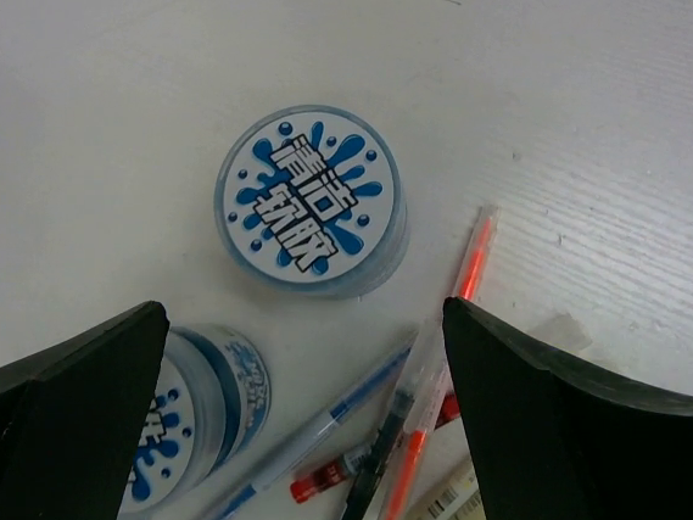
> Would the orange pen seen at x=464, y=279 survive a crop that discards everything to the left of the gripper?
yes
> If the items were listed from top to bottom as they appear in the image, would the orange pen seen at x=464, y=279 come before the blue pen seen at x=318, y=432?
yes
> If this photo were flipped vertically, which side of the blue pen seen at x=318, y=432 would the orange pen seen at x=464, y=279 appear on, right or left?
right
